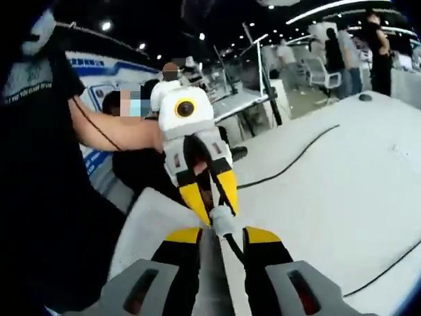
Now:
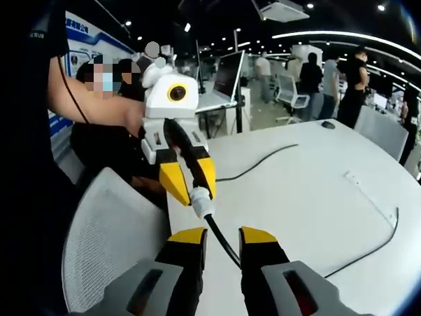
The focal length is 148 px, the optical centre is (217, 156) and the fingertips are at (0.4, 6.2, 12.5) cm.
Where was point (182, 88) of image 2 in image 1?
[188, 103]
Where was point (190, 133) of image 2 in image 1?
[210, 146]
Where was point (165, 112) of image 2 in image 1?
[180, 130]
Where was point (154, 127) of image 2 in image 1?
[174, 148]
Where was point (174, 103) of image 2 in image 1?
[185, 119]
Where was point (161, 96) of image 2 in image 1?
[170, 116]
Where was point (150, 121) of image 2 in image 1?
[169, 143]
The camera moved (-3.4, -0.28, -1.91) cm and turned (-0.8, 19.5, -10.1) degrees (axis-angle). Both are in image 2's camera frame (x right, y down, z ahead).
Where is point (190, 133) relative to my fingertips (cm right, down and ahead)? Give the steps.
Same point in image 1: (210, 146)
Lens distortion: small
Corrected for the turn = (210, 146) rotated by (0.8, -19.5, 10.1) degrees = (159, 137)
Parallax in x = 159 − 190 = -31 px
Pixels from centre = 159 − 217 = -58 px
Depth = (focal length × move right − pixels from centre × move ahead) ÷ parallax = (148 × (-3.4) − (-58) × (-1.91)) ÷ (-31) = (-503.2 − 110.78) ÷ (-31) = -613.98 ÷ (-31) = 19.8 cm
Right of the camera = (x − centre x) × depth ÷ focal length = (190 − 217) × 19.8 ÷ 148 = -3.6 cm
Down from the camera = (y − centre y) × depth ÷ focal length = (133 − 156) × 19.8 ÷ 148 = -3.1 cm
From the fingertips = (right, down, depth) − fingertips = (-3.6, -3.1, 19.8) − (0.4, 6.2, 12.5) = (-4.0, -9.3, 7.3) cm
If I closed now, would that point be between the fingertips? no
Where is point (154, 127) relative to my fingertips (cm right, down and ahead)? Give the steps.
Same point in image 1: (174, 148)
Lens distortion: small
Corrected for the turn = (174, 148) rotated by (0.8, -19.5, 10.1) degrees = (114, 131)
Parallax in x = 114 − 154 = -40 px
Pixels from centre = 114 − 217 = -103 px
Depth = (focal length × move right − pixels from centre × move ahead) ÷ parallax = (148 × (-3.4) − (-103) × (-1.91)) ÷ (-40) = (-503.2 − 196.73) ÷ (-40) = -699.93 ÷ (-40) = 17.5 cm
Right of the camera ≈ -7.9 cm
Down from the camera ≈ -3.7 cm
From the fingertips = (right, down, depth) − fingertips = (-7.9, -3.7, 17.5) − (0.4, 6.2, 12.5) = (-8.3, -9.9, 5.0) cm
If I closed now, would that point be between the fingertips? no
